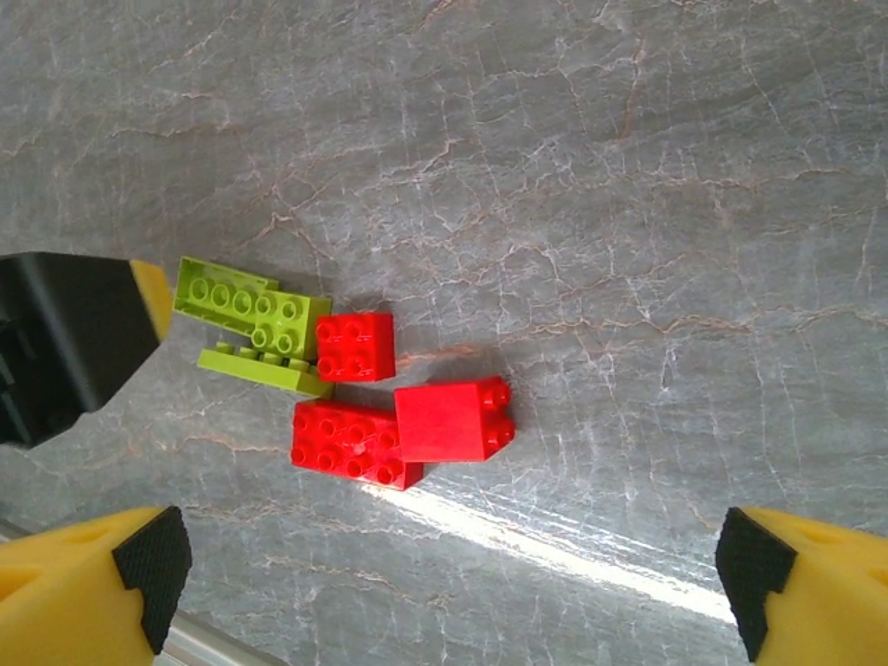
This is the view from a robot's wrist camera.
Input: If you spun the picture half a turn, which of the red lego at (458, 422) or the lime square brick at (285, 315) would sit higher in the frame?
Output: the red lego
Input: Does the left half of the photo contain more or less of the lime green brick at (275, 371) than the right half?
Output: more
